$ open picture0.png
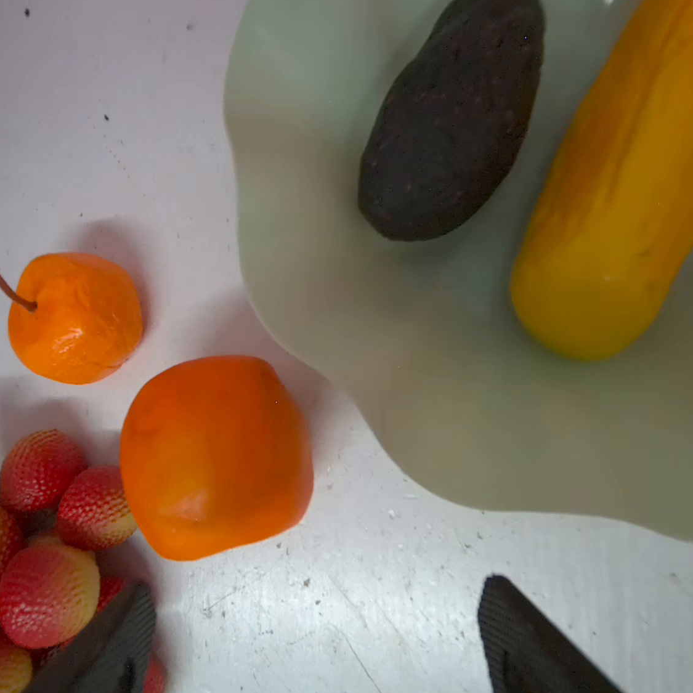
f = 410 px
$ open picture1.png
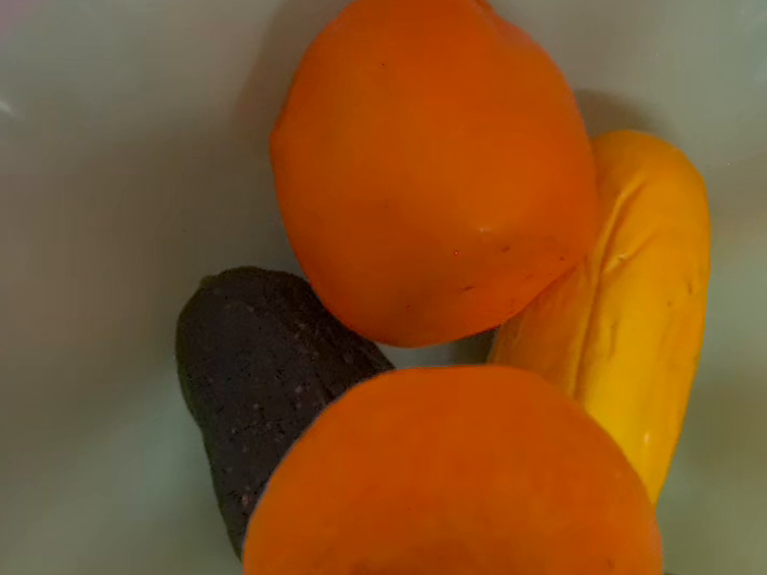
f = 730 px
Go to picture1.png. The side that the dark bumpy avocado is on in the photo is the left.
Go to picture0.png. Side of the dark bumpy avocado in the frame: right.
